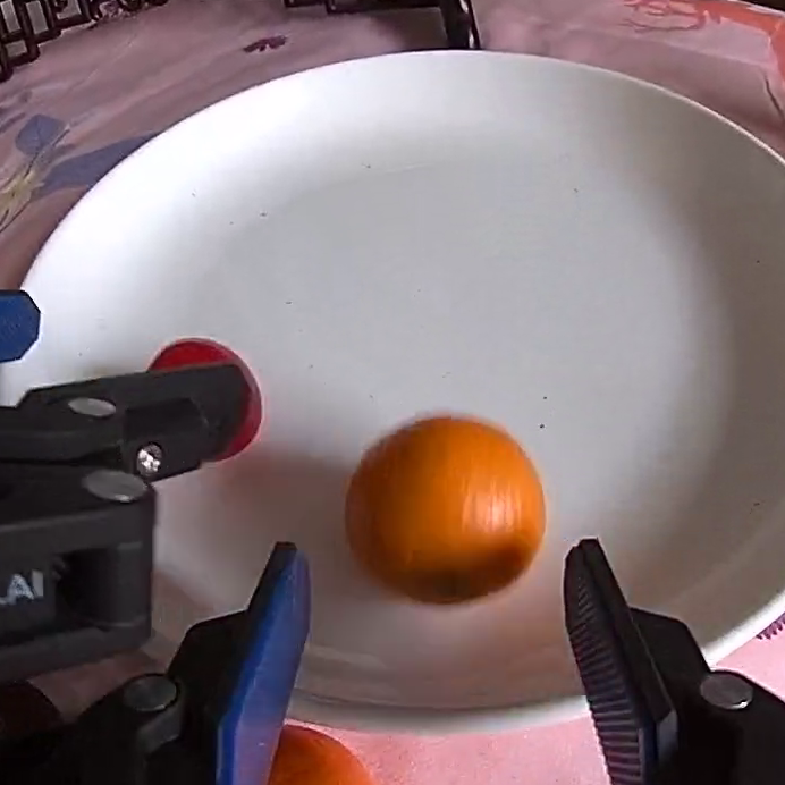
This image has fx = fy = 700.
Operator: Can the hand, opened 0.6 in, get around the mandarin near (441,505)?
Robot: Nope
Operator: camera to the white plate near (562,254) distance pls
I need it in inches.
Robot: Measured from the camera, the white plate near (562,254) is 8.9 in away.
